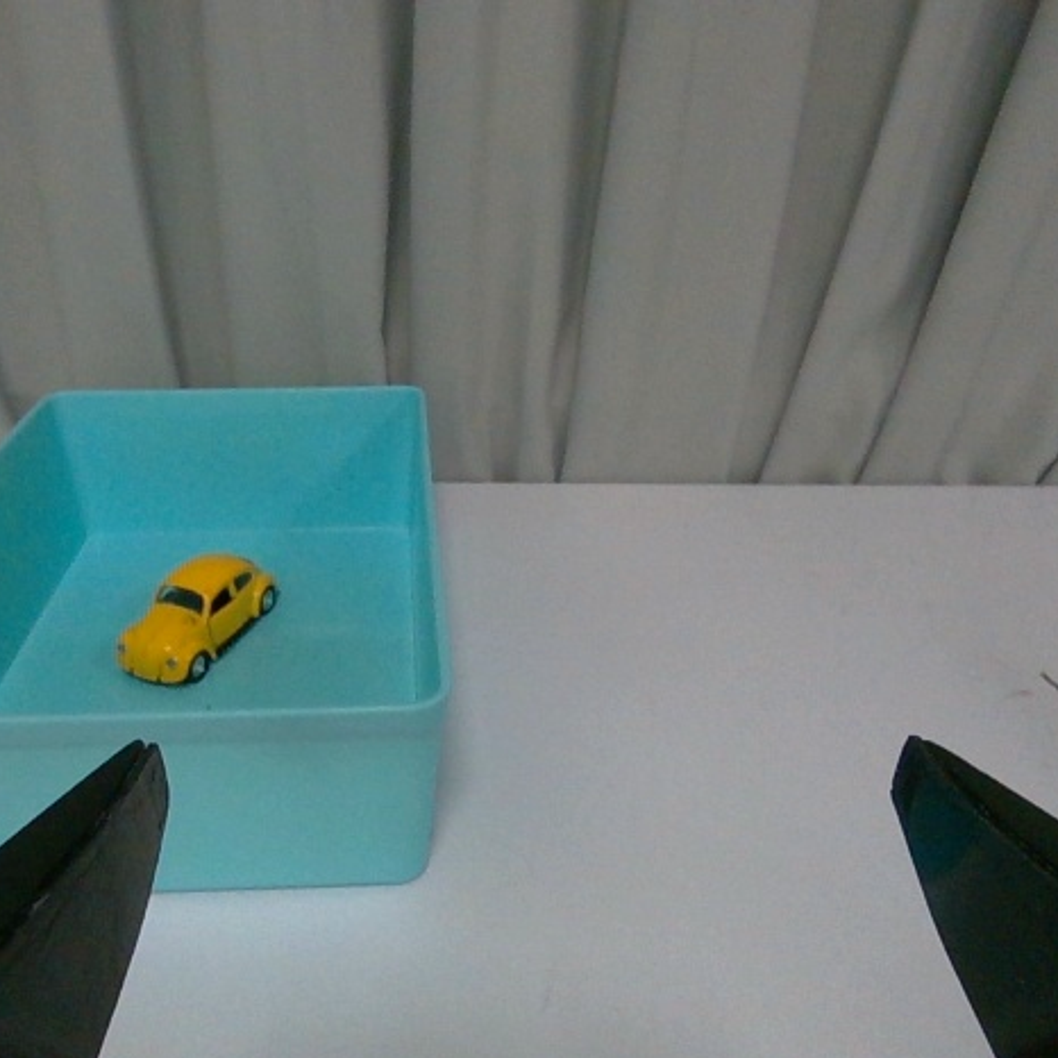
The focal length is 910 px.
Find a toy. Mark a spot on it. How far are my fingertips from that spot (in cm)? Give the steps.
Where the fingertips would meet: pixel (514, 749), depth ≈ 10.2 cm
Toy: pixel (200, 616), depth ≈ 47.5 cm
Ahead = object depth - fingertip depth = 47.5 - 10.2 = 37.3 cm
Right of the fingertips ≈ -13.2 cm
Down from the fingertips ≈ 0.9 cm
Straight-line distance = √(ahead² + right² + down²) = √(37.3² + (-13.2)² + 0.9²) = 39.6 cm
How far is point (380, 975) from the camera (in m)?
0.35
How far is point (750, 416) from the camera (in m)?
0.65
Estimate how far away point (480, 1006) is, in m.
0.34
